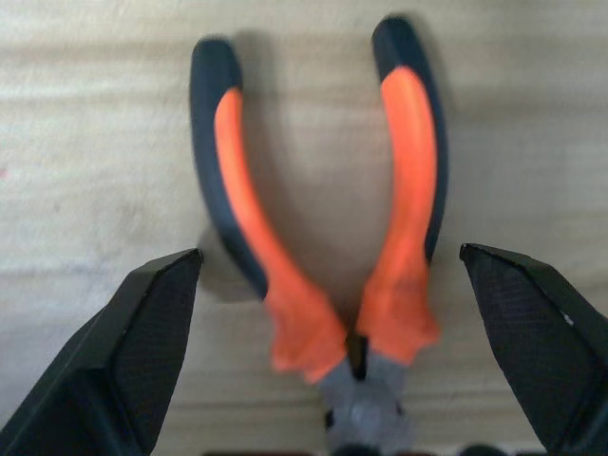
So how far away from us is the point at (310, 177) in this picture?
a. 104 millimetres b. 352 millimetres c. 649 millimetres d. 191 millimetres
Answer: a
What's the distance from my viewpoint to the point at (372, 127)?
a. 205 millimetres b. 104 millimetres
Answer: b
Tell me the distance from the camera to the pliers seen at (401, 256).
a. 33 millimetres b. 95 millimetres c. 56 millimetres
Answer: b
